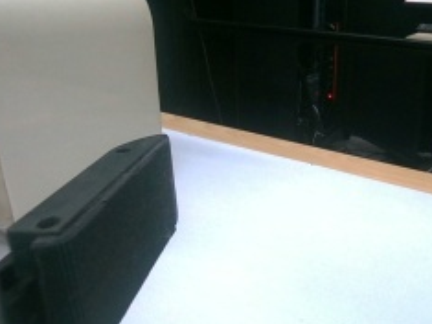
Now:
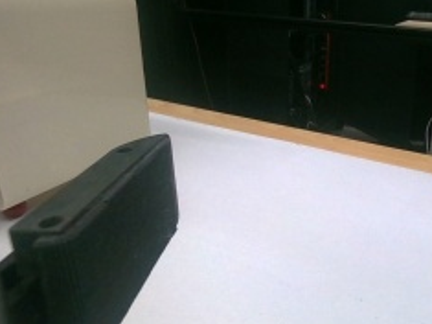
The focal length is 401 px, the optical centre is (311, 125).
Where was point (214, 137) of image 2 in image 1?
[227, 155]
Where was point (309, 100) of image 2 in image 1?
[317, 110]
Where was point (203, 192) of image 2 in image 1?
[217, 217]
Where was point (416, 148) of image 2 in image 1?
[424, 163]
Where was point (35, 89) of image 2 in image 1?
[51, 112]
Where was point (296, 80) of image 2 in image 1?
[304, 90]
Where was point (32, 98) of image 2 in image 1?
[47, 122]
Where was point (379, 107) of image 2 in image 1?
[387, 118]
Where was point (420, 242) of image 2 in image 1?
out of view
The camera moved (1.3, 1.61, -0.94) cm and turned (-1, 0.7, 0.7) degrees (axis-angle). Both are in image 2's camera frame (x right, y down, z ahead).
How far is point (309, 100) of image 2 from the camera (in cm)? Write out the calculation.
In image 1: (317, 110)
Lens distortion: small
Corrected for the turn = (317, 110) rotated by (1, -0.7, -0.7) degrees = (312, 103)
Parallax in x = 312 − 309 = 3 px, too small to triangulate
Estimated depth ≈ 219.8 cm
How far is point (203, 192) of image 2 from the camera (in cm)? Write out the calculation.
In image 1: (217, 217)
Lens distortion: small
Corrected for the turn = (217, 217) rotated by (1, -0.7, -0.7) degrees = (213, 211)
Parallax in y = 211 − 192 = 19 px
Pixels from centre = 211 − 125 = 86 px
Depth = (focal length × move down − pixels from centre × move ahead) / parallax = (401 × 1.61 − 86 × (-0.94)) / 19 = (645.61 − (-80.84)) / 19 = 726.45 / 19 = 38.2 cm
